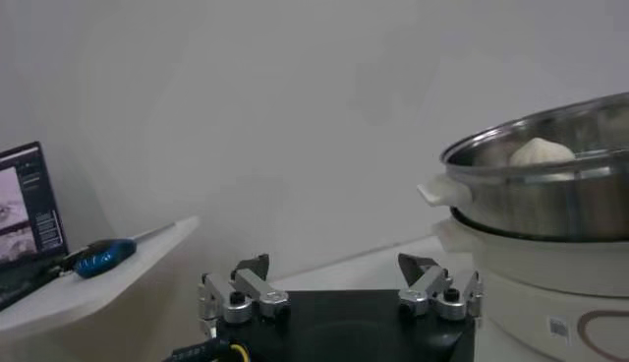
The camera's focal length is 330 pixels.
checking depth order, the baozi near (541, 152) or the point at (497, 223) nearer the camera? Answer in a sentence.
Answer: Pretty sure it's the point at (497, 223).
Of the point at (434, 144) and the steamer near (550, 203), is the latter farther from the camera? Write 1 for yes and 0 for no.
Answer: 0
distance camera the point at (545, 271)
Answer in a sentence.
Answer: Its depth is about 29.4 centimeters.
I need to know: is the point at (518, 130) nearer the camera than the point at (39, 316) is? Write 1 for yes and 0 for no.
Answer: 0
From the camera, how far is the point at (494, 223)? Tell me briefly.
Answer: Estimated at 32.3 centimeters.
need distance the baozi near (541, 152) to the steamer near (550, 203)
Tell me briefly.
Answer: About 17.7 centimeters, straight-line.
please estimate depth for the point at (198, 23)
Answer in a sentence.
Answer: It's about 65.8 centimeters away.
